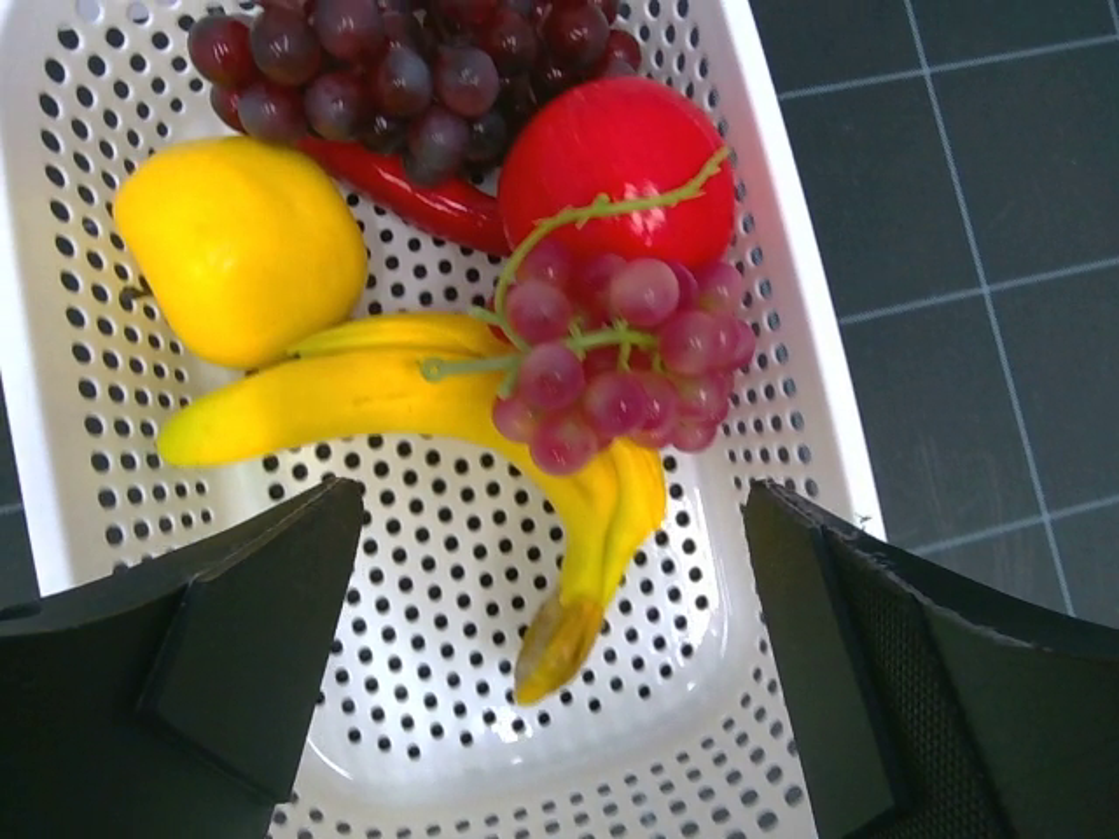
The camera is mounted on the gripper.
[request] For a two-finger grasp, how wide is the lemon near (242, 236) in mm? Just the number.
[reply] 66
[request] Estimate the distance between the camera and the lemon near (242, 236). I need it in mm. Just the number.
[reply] 212
